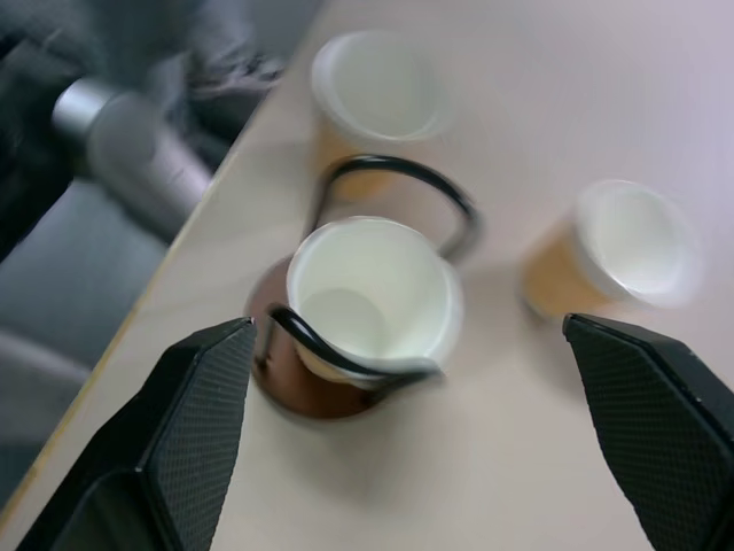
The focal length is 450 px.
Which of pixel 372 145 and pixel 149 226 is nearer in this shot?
pixel 372 145

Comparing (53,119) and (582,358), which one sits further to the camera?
(53,119)

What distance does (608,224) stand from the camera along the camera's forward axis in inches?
11.04

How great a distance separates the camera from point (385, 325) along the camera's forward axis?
284 mm

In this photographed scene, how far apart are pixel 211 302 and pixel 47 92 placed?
25.9 centimetres

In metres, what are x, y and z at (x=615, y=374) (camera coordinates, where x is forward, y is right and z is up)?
(0.085, 0.048, -0.019)

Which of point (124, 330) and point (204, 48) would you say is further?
point (204, 48)

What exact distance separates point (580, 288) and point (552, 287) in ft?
0.069

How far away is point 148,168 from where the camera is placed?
17.16 inches

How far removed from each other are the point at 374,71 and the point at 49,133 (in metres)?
0.287

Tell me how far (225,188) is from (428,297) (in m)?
0.162

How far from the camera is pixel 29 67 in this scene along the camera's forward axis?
37.5 centimetres

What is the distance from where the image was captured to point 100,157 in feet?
1.306

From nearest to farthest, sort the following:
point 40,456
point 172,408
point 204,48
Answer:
1. point 172,408
2. point 40,456
3. point 204,48

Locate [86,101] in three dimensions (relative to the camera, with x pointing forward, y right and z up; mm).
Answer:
(380, -232, 149)

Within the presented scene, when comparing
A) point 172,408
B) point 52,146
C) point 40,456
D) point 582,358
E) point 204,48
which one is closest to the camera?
point 172,408

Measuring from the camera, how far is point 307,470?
0.257 meters

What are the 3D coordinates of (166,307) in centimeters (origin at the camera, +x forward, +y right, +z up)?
(26.8, -11.5, -1.8)

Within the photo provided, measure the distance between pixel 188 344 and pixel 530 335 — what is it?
289 mm

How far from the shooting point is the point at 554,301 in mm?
292

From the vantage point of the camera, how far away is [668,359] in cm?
7.3

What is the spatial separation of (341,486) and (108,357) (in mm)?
151

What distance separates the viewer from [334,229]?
0.203m
